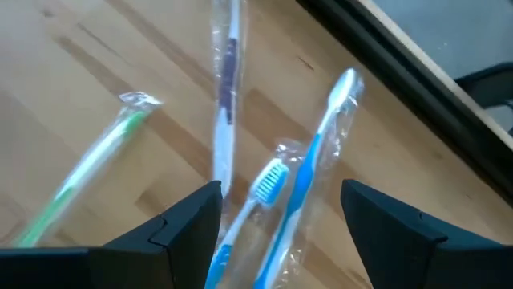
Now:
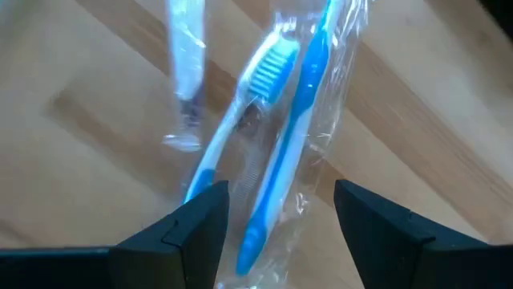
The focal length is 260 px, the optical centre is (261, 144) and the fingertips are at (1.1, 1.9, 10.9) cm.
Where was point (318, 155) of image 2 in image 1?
[305, 237]
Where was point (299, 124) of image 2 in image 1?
[292, 217]
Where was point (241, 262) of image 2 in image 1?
out of view
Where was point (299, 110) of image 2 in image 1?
[292, 208]
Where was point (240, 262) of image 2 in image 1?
out of view
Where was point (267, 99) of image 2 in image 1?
[265, 202]
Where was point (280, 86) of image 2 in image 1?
[275, 193]
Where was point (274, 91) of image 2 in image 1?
[271, 196]
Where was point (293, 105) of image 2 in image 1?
[288, 205]
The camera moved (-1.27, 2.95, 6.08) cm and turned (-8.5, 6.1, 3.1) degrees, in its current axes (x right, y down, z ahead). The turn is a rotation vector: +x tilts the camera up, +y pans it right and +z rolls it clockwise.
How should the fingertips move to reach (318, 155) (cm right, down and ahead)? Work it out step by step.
Match in image 1: (305, 237)
Lens distortion: small
Corrected for the turn = (305, 237) rotated by (8.5, -6.1, -3.1) degrees = (279, 193)
Parallax in x = 279 - 318 = -39 px
Pixels from centre = 279 - 261 = 18 px
Depth = (focal length · move right - pixels from centre · move ahead) / parallax = (260 · (-1.27) - 18 · 6.08) / (-39) = (-330.2 - 109.44) / (-39) = -439.64 / (-39) = 11.3 cm
Right of the camera = (x - centre x) · depth / focal length = (318 - 261) · 11.3 / 260 = 2.5 cm
Down from the camera = (y - centre y) · depth / focal length = (155 - 144) · 11.3 / 260 = 0.5 cm
From the fingertips = (right, down, depth) - fingertips = (2.5, 0.5, 11.3) - (1.1, 1.9, 10.9) = (1.4, -1.4, 0.4) cm
Between the fingers? maybe
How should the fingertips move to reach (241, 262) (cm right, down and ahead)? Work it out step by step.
Match in image 1: out of view, so can't triangulate
Estimated depth ≈ 10.6 cm
Right of the camera = (x - centre x) · depth / focal length = (241 - 261) · 10.6 / 260 = -0.8 cm
Down from the camera = (y - centre y) · depth / focal length = (262 - 144) · 10.6 / 260 = 4.8 cm
From the fingertips = (right, down, depth) - fingertips = (-0.8, 4.8, 10.6) - (1.1, 1.9, 10.9) = (-1.9, 2.9, -0.3) cm
Between the fingers? no
